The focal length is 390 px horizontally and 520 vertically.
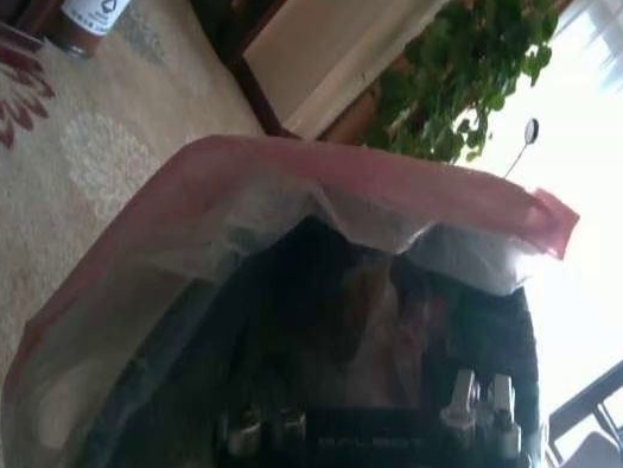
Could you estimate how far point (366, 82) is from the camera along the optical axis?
8.627ft

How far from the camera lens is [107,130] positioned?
1.040 meters

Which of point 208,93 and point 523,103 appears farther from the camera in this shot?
point 523,103

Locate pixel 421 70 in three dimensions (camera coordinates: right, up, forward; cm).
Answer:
(64.2, 71.0, 220.0)

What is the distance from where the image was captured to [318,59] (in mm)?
2216

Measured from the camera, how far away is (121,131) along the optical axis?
1091 millimetres

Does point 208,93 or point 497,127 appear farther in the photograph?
point 497,127

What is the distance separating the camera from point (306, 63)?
2237mm

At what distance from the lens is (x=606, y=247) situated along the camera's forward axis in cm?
277.4

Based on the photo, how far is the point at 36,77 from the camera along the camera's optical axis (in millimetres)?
917

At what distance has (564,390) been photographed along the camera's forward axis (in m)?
2.914

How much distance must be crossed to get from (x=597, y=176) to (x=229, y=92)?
2.578 m

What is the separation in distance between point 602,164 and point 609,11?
84.2 cm

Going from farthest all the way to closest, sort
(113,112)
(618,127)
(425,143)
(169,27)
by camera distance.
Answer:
(618,127)
(425,143)
(169,27)
(113,112)

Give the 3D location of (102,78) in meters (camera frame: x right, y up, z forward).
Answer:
(-0.592, 0.330, 1.139)

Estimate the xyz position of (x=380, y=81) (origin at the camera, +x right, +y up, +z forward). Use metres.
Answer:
(0.444, 0.733, 2.453)

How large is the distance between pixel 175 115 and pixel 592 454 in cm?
319.8

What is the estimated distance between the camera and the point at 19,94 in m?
0.854

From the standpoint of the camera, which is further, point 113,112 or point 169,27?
point 169,27

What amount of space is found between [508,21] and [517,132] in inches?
34.52

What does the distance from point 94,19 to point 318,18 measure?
56.05 inches

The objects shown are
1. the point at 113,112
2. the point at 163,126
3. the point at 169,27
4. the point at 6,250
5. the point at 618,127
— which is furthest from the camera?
the point at 618,127

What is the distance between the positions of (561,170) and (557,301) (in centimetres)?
77.8
